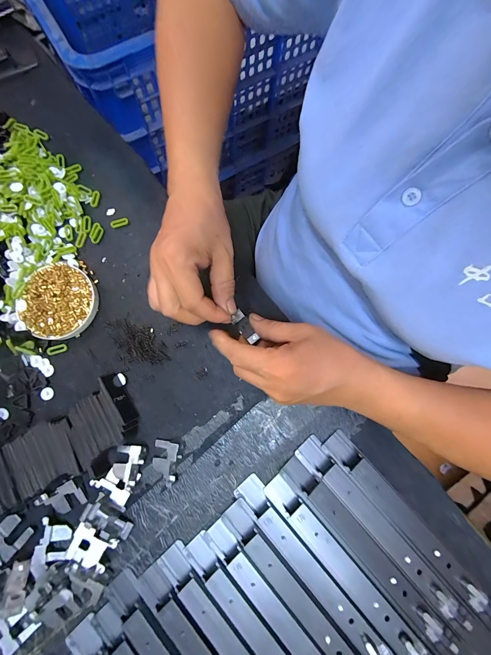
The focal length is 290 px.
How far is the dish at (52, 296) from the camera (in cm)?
29.3
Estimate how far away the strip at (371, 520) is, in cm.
24.0
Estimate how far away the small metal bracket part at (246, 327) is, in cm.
26.9
